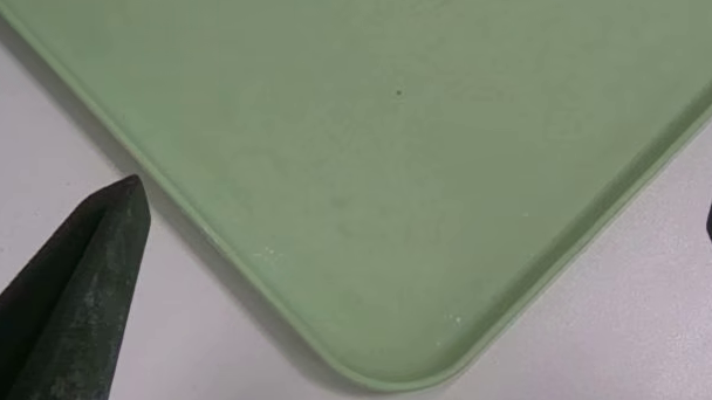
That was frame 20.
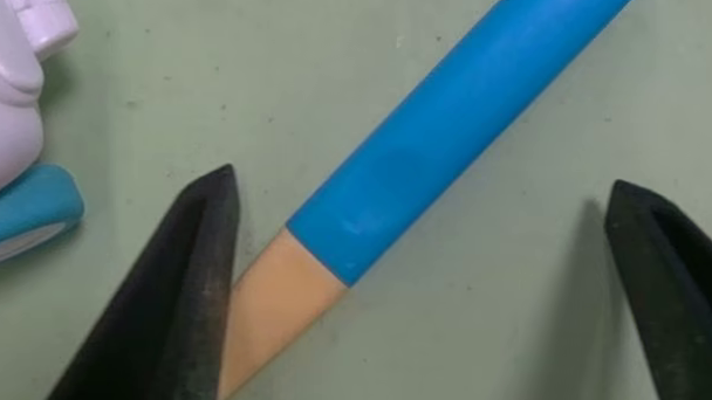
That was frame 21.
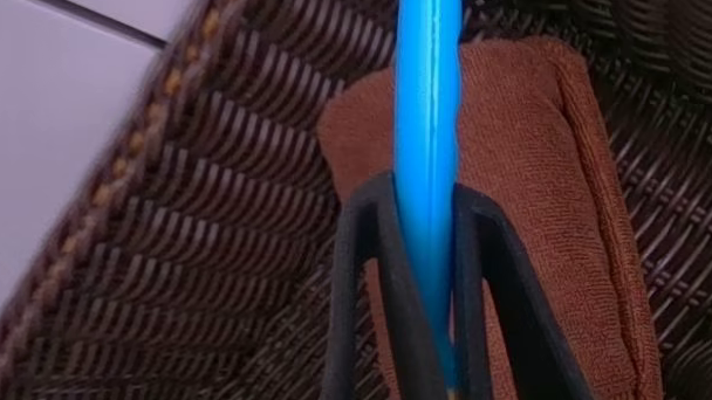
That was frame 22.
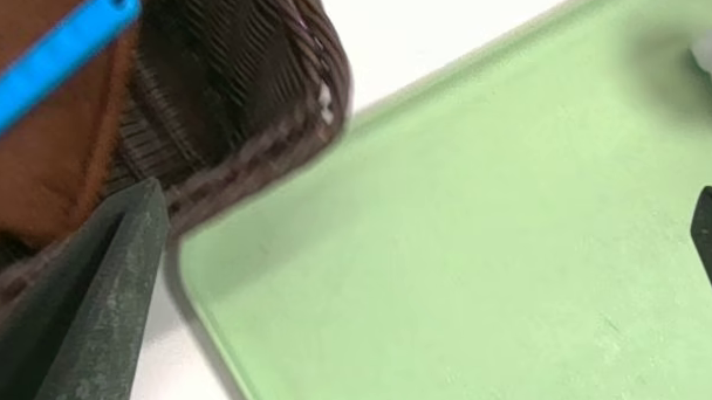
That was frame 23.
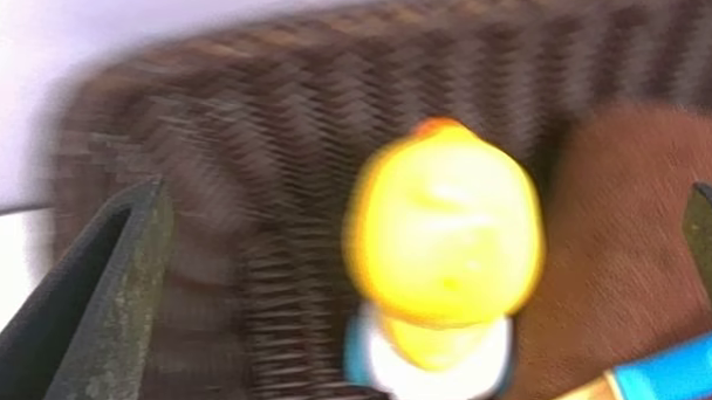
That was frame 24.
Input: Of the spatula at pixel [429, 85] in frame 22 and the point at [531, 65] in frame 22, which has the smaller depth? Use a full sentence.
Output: Between the spatula at pixel [429, 85] in frame 22 and the point at [531, 65] in frame 22, the one that comes first in depth is the spatula at pixel [429, 85] in frame 22.
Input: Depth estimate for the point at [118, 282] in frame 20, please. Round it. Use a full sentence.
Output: The image puts the point at [118, 282] in frame 20 at a depth of 11 centimeters.
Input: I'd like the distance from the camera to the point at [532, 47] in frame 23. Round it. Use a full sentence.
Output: The camera sees the point at [532, 47] in frame 23 at a depth of 38 centimeters.
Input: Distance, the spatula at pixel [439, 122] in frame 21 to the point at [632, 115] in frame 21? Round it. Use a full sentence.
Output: The straight-line distance between the spatula at pixel [439, 122] in frame 21 and the point at [632, 115] in frame 21 is 4 centimeters.
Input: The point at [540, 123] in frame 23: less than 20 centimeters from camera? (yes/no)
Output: No.
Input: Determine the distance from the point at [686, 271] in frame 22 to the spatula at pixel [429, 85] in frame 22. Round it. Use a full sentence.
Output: The segment joining the point at [686, 271] in frame 22 and the spatula at pixel [429, 85] in frame 22 has a length of 16 centimeters.
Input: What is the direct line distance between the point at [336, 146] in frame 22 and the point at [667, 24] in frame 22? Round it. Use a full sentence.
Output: Taking depth into account, the point at [336, 146] in frame 22 and the point at [667, 24] in frame 22 are 10 centimeters apart.
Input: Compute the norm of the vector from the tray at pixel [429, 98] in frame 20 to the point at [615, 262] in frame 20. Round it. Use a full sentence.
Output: In the real scene, the tray at pixel [429, 98] in frame 20 and the point at [615, 262] in frame 20 are separated by 9 centimeters, point to point.
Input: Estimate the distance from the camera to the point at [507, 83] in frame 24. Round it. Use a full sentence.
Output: The point at [507, 83] in frame 24 appears at a camera distance of 26 centimeters.
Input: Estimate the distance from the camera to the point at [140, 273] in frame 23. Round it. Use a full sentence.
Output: The estimated depth of the point at [140, 273] in frame 23 from the camera is 11 centimeters.
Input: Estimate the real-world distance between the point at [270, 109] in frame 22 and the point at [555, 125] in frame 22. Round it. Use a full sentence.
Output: From the point at [270, 109] in frame 22 to the point at [555, 125] in frame 22 it is 9 centimeters.
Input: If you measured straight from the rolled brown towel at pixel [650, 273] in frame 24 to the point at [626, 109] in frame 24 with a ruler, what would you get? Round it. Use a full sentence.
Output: The point at [626, 109] in frame 24 lies at a distance from the rolled brown towel at pixel [650, 273] in frame 24 of about 6 centimeters.
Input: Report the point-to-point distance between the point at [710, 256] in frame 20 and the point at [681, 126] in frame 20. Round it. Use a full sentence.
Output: Taking depth into account, the point at [710, 256] in frame 20 and the point at [681, 126] in frame 20 are 5 centimeters apart.
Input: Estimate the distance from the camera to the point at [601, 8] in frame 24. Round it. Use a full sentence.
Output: The point at [601, 8] in frame 24 lies at roughly 24 centimeters from the camera.
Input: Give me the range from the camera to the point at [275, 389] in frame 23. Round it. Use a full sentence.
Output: Measured from the camera, the point at [275, 389] in frame 23 is 33 centimeters away.
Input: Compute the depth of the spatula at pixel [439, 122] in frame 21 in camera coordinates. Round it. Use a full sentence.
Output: Measured from the camera, the spatula at pixel [439, 122] in frame 21 is 11 centimeters away.
